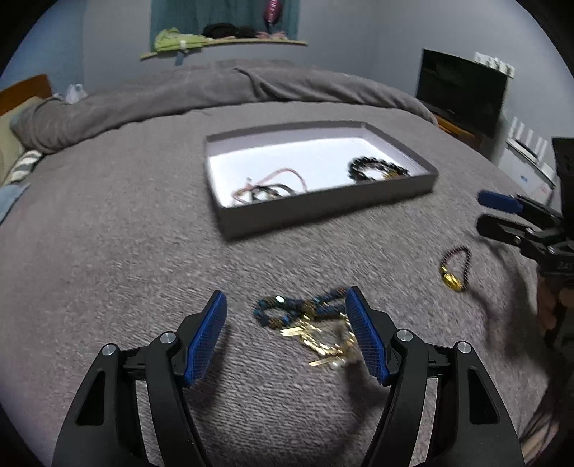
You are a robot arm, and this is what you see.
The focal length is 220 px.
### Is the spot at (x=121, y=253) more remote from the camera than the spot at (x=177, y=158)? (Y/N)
N.

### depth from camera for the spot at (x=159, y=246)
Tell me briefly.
Around 7.3 in.

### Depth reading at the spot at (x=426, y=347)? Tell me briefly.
Roughly 2.4 in from the viewpoint.

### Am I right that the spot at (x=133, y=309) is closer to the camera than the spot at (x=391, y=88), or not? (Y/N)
Y.

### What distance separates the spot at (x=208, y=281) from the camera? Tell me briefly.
Maybe 6.3 in.

